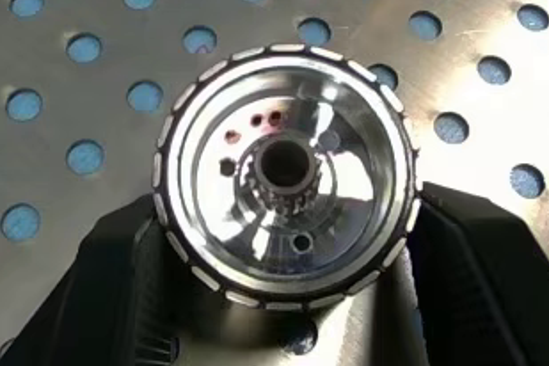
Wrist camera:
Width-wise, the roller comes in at 1.4 inches.
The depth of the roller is 4.0 inches.
